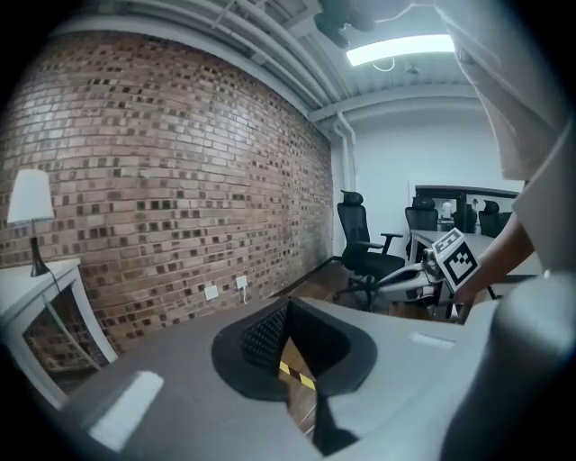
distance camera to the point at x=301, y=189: 1.6 metres.
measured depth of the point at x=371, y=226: 2.0 metres.
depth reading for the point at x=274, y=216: 1.3 metres.
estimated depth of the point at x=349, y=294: 1.3 metres.
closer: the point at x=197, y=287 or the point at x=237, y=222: The point at x=197, y=287.
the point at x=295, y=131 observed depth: 1.5 metres.
